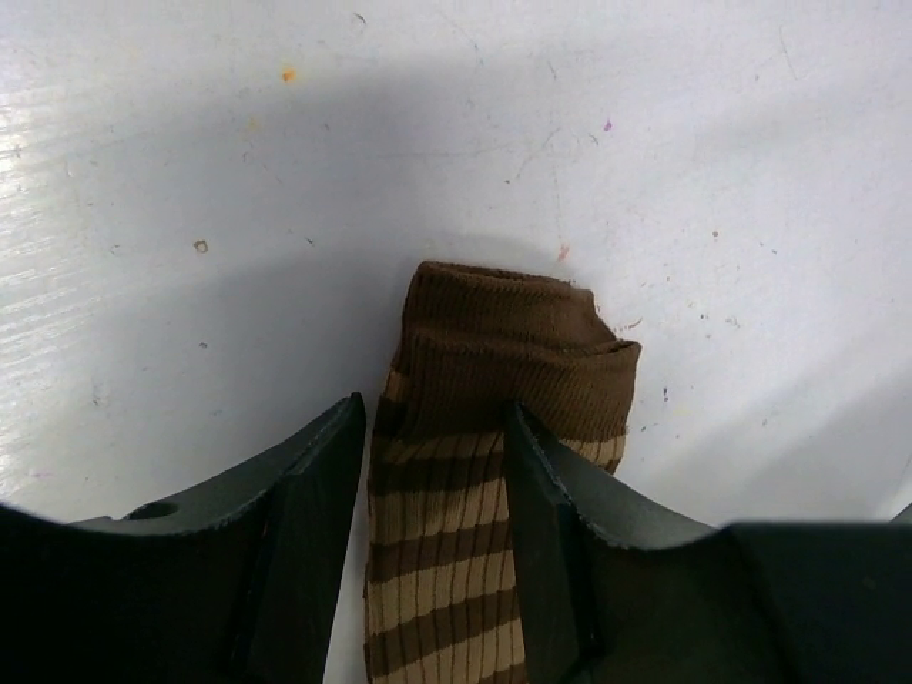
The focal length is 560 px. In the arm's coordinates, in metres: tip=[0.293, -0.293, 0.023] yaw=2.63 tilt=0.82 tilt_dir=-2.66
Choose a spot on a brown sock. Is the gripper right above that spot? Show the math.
Brown sock: at (492, 338)
Going straight down, the gripper lands at: (429, 410)
Error right in the picture ≈ 0.021 m
Error up in the picture ≈ 0.018 m
Picture right, in the arm's axes = (cos(yaw), sin(yaw)) = (cos(2.63), sin(2.63)) = (-0.872, 0.490)
Picture up, in the arm's axes = (-sin(yaw), cos(yaw)) = (-0.490, -0.872)
Move = error right × picture right + error up × picture up = 0.021 × (-0.872, 0.490) + 0.018 × (-0.490, -0.872) = (-0.027, -0.005) m
Goal = tip + move = (0.293, -0.293) + (-0.027, -0.005) = (0.266, -0.298) m
Distance to move = √((-0.027)² + (-0.005)²) = 0.027 m
Lined up (within 0.02 m)? 0.027 ≥ 0.02, so no
